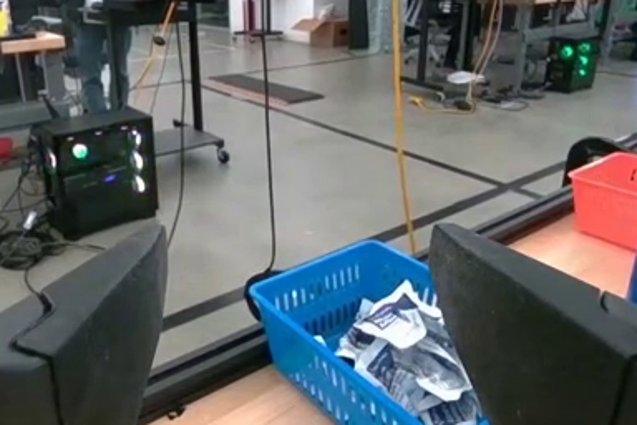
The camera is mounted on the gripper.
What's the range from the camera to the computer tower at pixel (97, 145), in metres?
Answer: 2.182 m.
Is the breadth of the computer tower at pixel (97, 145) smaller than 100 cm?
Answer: Yes.
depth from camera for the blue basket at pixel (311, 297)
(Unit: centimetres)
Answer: 35.2 cm.
